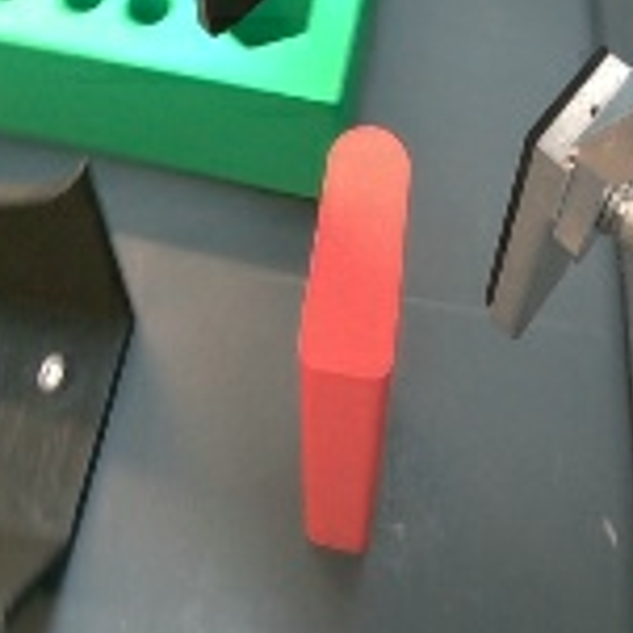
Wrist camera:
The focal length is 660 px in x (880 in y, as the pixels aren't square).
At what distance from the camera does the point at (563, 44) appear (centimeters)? Around 35.5 centimeters.
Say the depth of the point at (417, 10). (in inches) The depth is 14.4 inches.
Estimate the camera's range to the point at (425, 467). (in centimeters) The depth is 25.8 centimeters.
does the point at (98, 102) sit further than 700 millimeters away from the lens no
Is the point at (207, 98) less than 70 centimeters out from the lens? yes
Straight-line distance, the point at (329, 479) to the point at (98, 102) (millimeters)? Close to 179 millimeters.
